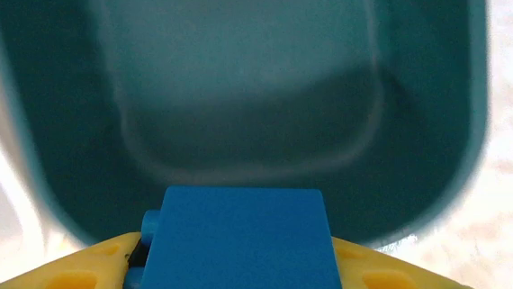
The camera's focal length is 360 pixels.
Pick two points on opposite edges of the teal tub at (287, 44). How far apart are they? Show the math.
Actual span ≈ 16.8 cm
Opposite edges: (1, 72), (485, 72)
Span in pixels = 485 - 1 = 484 px
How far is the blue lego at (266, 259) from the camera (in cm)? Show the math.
Actual span ≈ 3.4 cm
Opposite edges: (148, 259), (335, 259)
Span in pixels = 335 - 148 = 187 px
Depth = focal length * actual span / span in pixels = 360 * 3.4 / 187 = 6.5 cm
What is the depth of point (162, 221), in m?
0.073
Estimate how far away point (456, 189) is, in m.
0.120
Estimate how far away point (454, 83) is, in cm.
12.2
